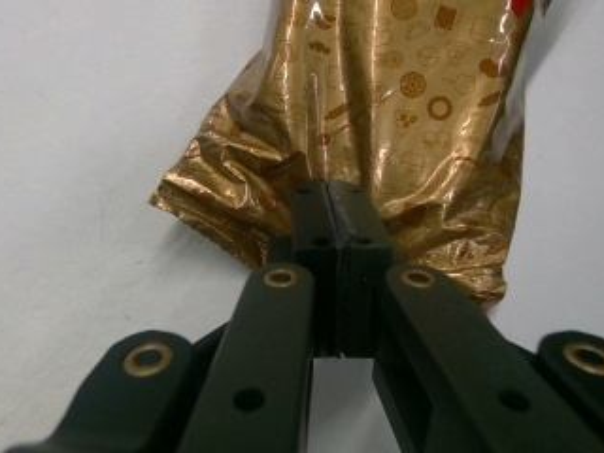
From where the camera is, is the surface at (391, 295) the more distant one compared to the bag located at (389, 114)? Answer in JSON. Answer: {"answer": false}
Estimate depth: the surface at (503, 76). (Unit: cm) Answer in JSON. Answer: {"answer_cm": 10.4}
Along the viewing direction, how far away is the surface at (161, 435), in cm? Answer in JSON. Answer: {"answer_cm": 4.8}
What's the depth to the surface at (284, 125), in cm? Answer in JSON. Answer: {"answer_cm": 10.2}
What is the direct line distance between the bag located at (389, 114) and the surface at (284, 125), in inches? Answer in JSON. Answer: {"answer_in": 1.1}
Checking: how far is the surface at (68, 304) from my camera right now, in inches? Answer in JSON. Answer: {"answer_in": 4.2}
